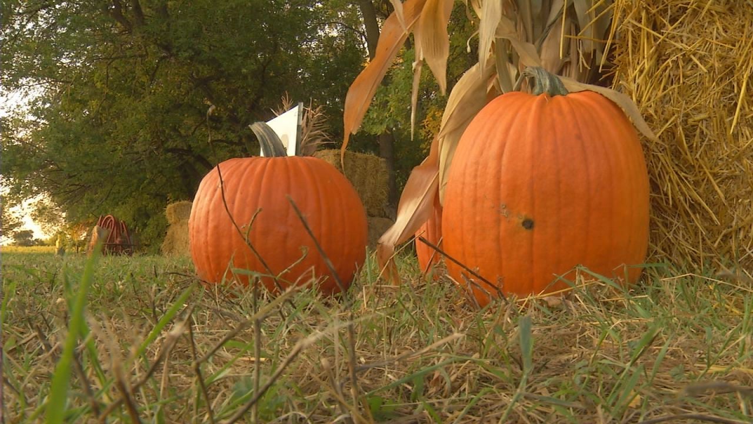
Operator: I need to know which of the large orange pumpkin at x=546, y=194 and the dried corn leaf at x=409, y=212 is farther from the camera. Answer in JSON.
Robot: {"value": "dried corn leaf"}
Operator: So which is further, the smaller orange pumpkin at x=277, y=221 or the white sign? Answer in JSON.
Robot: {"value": "white sign"}
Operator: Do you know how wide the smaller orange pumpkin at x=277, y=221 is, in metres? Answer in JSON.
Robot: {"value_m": 0.29}
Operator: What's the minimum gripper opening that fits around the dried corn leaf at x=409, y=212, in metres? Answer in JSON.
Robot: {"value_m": 0.05}
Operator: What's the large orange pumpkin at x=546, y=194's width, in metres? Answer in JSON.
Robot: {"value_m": 0.31}
